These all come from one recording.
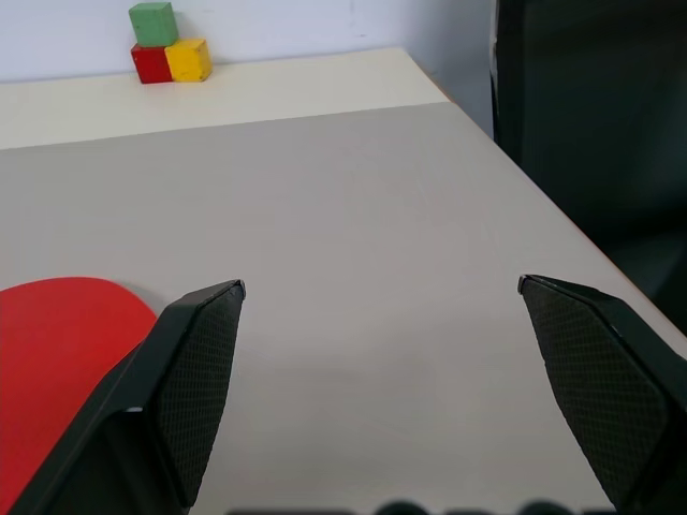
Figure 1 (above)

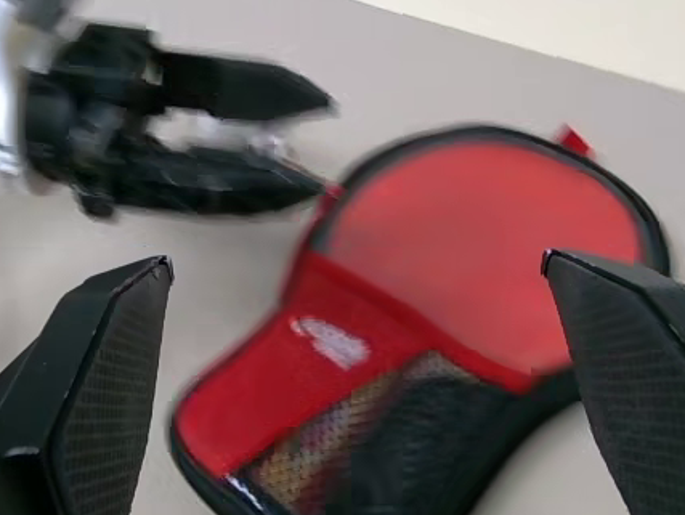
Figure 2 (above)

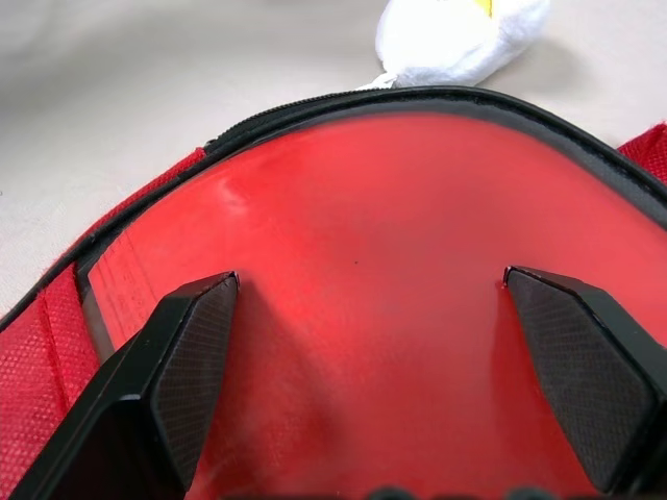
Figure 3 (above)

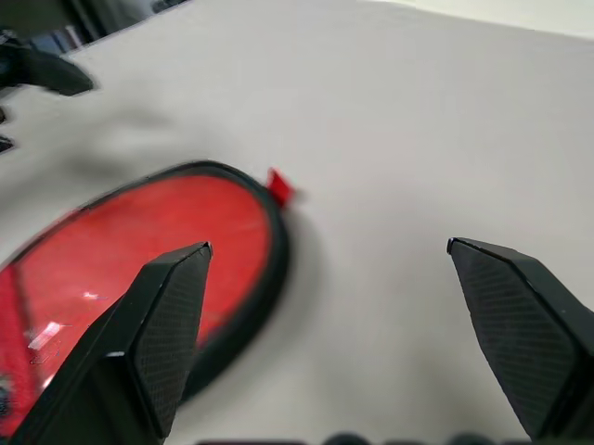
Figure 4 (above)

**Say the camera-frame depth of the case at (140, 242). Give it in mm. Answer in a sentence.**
The distance between the lens and the case at (140, 242) is 244 millimetres.

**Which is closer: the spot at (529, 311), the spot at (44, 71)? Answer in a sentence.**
In the depth comparison of the spot at (529, 311) and the spot at (44, 71), the closer one is the spot at (529, 311).

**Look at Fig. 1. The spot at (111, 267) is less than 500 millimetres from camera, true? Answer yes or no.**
yes

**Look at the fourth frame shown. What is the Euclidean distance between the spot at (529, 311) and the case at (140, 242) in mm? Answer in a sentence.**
Measured point to point, the spot at (529, 311) and the case at (140, 242) are 228 millimetres apart.

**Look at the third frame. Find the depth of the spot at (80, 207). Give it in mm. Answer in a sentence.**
Along the camera's viewing axis, the spot at (80, 207) is 154 millimetres out.

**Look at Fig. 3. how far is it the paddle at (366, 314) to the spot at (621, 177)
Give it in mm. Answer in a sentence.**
Going straight from the paddle at (366, 314) to the spot at (621, 177) covers 89 millimetres.

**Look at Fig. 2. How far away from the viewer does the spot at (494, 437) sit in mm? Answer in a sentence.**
The image puts the spot at (494, 437) at a depth of 268 millimetres.

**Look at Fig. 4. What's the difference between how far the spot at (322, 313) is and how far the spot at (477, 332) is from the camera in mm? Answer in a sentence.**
Behind the spot at (477, 332), at a greater camera distance, sits the spot at (322, 313), by 90 millimetres.

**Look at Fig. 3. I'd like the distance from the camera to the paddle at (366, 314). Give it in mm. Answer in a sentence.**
The paddle at (366, 314) sits 98 millimetres from the camera.

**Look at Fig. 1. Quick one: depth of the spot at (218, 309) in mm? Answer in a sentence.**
From the lens, the spot at (218, 309) is about 85 millimetres away.

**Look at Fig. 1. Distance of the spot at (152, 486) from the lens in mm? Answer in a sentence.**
The distance from the camera to the spot at (152, 486) is 64 millimetres.

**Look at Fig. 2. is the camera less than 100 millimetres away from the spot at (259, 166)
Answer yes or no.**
no

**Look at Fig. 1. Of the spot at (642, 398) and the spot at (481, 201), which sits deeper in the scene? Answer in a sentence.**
Measured from the camera, the farther of the spot at (642, 398) and the spot at (481, 201) is the spot at (481, 201).

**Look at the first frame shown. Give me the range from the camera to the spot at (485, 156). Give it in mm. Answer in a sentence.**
From where the picture was taken, the spot at (485, 156) is about 352 millimetres away.

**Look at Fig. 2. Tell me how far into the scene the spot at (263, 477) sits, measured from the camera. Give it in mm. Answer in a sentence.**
The depth at the spot at (263, 477) is 255 millimetres.

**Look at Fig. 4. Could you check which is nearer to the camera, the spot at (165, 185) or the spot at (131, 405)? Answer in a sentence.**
Measured from the camera, the closer of the spot at (165, 185) and the spot at (131, 405) is the spot at (131, 405).

